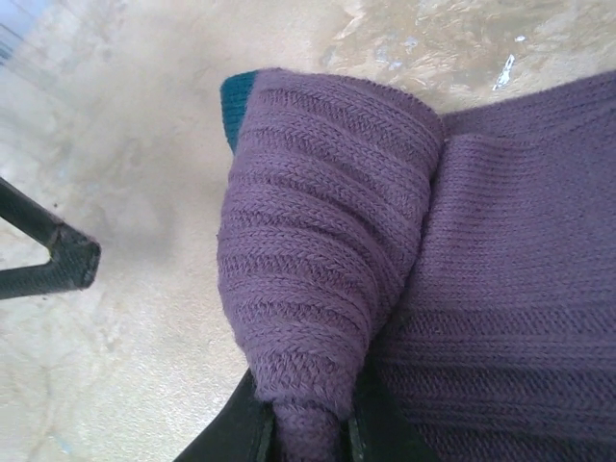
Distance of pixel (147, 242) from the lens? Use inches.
6.7 inches

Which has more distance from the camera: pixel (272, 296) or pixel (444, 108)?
Pixel (444, 108)

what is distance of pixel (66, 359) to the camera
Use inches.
6.6 inches

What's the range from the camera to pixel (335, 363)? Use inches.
2.7 inches

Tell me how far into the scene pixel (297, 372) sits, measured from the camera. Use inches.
2.6 inches

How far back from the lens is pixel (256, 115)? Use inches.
3.6 inches

